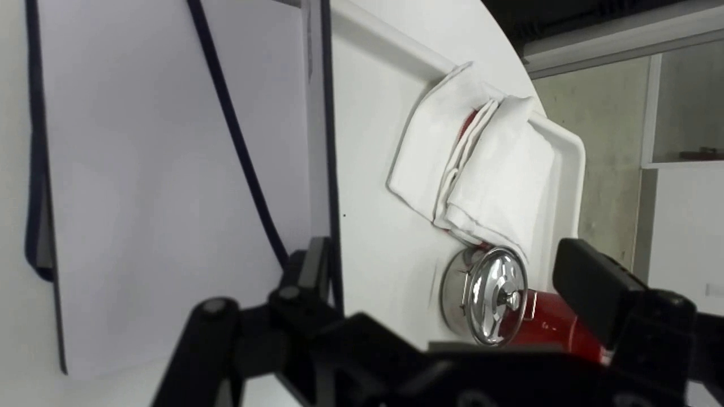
foreground pick, the spot at <537, 354> vs the spot at <419, 143>	spot at <537, 354>
the spot at <675, 82> camera distance (cm)	281
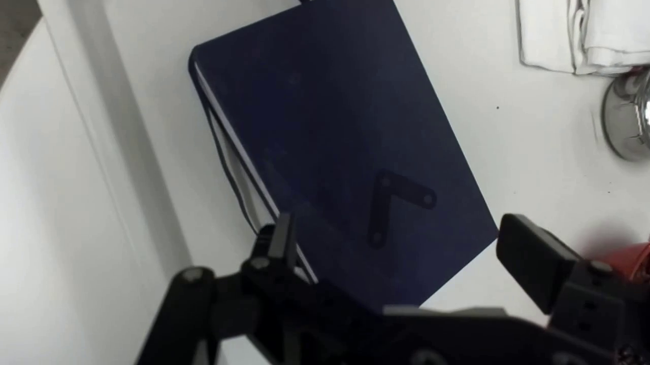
foreground pick, the spot at <355, 16> vs the spot at <95, 196>	spot at <95, 196>
the spot at <578, 331> camera distance (cm)	8
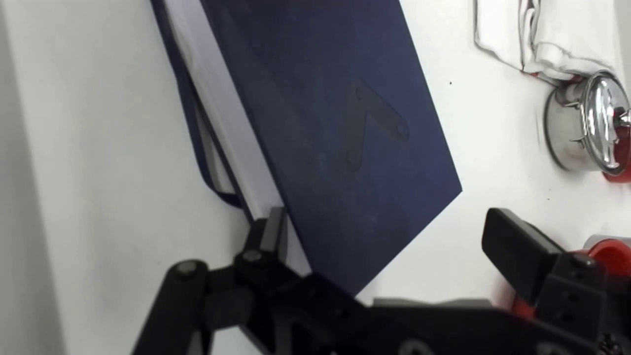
foreground pick, the spot at <35, 327> vs the spot at <537, 331>	spot at <537, 331>
the spot at <376, 106> camera distance (cm)	19
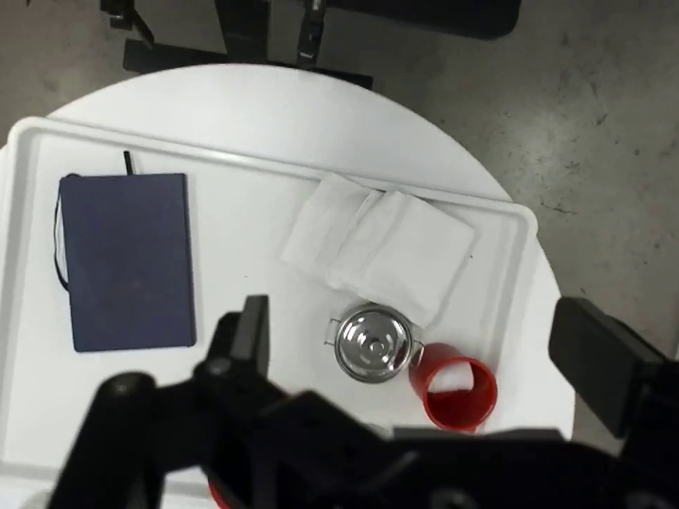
foreground pick, the spot at <636, 266> vs the spot at <494, 326>	spot at <494, 326>
the spot at <574, 39> camera distance (cm)	147
